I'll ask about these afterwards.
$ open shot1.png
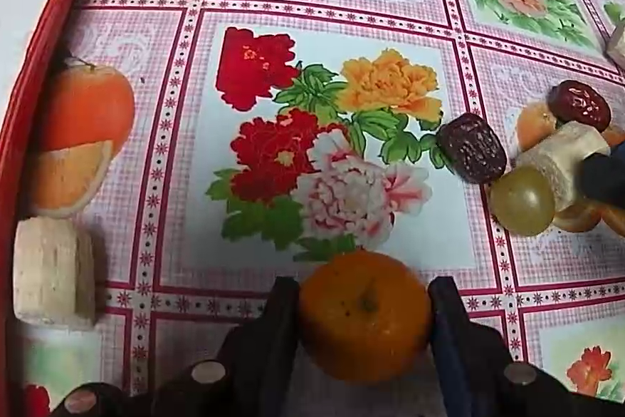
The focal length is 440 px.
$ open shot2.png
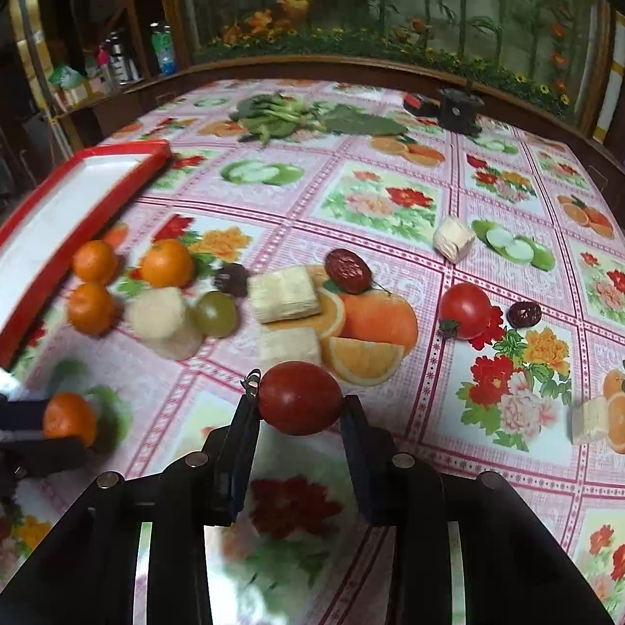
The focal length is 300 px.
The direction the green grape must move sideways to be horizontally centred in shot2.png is right.
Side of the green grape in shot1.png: right.
